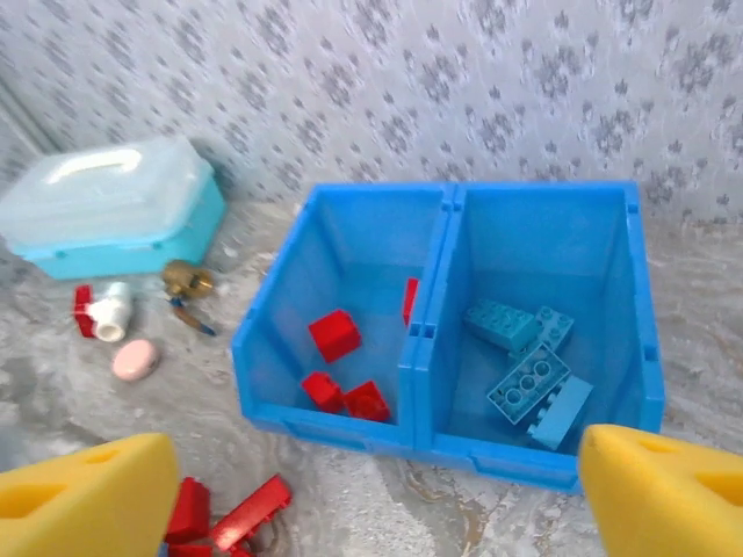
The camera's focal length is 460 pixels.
<question>Seen from the wrist camera, is moving the blue bin seen at column 527, row 246 toward the red lego seen at column 337, row 335 a move to the right or to the left?</question>
<answer>Left.</answer>
<question>Would a person carrying the blue brick seen at column 529, row 382 over to the red lego seen at column 337, row 335 have to move it toward the right or the left side of the photo?</question>
<answer>Left.</answer>
<question>Determine whether a 33 centimetres forward translation of the gripper moves the fingertips beyond the point level with the blue brick seen at column 529, row 382. Return a boolean.</question>
<answer>True</answer>
<question>Take the blue bin seen at column 527, row 246 as the reference point: in the frame, is the blue brick seen at column 529, row 382 up or down from it?</question>
<answer>Down.</answer>
